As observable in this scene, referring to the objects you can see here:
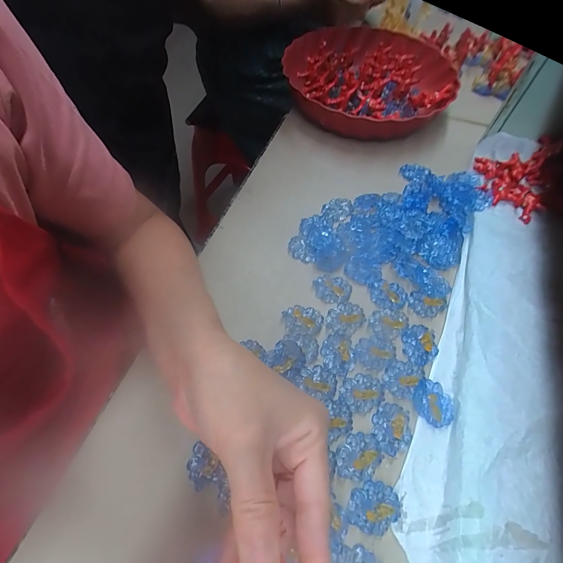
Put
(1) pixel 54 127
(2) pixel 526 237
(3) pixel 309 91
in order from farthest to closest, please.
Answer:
(3) pixel 309 91, (2) pixel 526 237, (1) pixel 54 127

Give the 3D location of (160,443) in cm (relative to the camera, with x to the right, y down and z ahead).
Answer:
(-9.6, 12.9, 26.3)

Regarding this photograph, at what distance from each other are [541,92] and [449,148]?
12.8 cm

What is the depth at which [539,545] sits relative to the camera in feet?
0.727

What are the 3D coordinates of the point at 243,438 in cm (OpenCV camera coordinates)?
(-1.7, 7.1, 15.0)

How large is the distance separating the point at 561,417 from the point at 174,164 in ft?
2.438

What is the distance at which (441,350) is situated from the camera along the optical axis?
0.311 m

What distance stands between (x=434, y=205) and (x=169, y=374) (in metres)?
0.344

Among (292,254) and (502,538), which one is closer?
(502,538)

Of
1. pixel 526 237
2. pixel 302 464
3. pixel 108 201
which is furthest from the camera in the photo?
pixel 526 237

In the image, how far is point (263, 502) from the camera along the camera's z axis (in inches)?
5.82

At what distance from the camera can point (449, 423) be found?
272 millimetres

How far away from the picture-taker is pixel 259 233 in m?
0.382

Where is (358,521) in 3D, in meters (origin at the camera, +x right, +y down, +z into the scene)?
(0.055, 0.172, 0.237)

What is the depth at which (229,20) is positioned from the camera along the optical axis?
0.616 metres

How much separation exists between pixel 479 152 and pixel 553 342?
0.813 feet

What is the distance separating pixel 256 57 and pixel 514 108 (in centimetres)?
47.6

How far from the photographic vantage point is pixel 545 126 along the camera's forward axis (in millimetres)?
391

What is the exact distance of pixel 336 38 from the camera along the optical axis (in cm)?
56.0

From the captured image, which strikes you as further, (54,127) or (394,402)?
(394,402)

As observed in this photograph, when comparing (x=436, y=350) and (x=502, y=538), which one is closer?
(x=502, y=538)

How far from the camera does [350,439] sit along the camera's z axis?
26.7cm

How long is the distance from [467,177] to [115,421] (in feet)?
1.483
